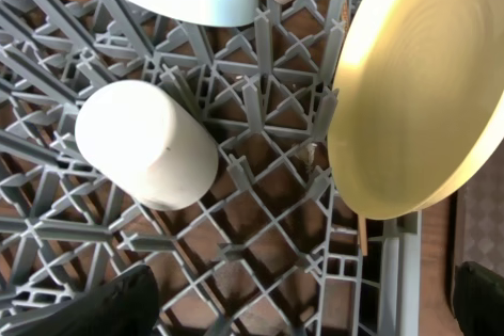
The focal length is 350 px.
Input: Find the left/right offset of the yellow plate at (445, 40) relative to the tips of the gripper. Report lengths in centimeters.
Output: 8.4 right
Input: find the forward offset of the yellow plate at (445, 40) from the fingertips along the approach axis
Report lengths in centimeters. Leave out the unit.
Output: 14.1
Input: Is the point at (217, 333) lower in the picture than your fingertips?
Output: yes
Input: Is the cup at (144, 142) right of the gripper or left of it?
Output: left
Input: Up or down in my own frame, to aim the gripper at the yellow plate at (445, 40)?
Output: up
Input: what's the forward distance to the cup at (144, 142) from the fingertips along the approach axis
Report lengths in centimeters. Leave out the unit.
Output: 10.6
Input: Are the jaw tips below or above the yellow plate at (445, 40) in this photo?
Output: below
